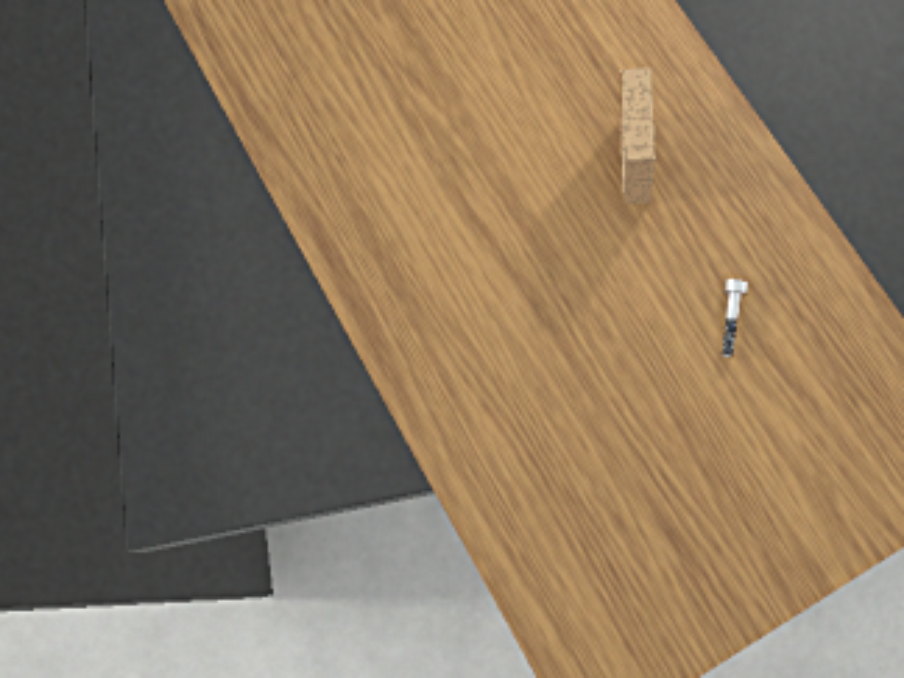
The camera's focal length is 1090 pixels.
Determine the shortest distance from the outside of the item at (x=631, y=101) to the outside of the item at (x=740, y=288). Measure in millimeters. 73 millimetres
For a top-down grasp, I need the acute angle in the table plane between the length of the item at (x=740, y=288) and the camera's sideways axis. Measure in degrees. 79°
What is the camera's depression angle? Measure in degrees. 75°
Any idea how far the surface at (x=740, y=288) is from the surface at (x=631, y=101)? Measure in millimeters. 138 millimetres
